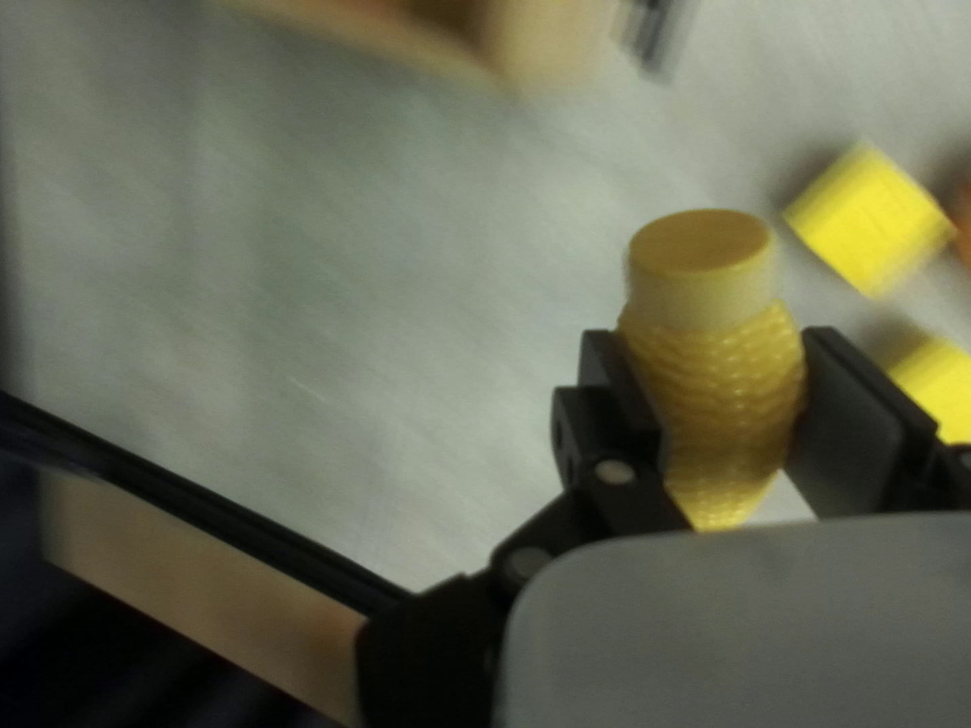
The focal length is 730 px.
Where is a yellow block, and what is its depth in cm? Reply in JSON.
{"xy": [867, 218], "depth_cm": 28.1}
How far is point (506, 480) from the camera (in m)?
0.421
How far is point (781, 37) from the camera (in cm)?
29.0
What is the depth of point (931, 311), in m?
0.310
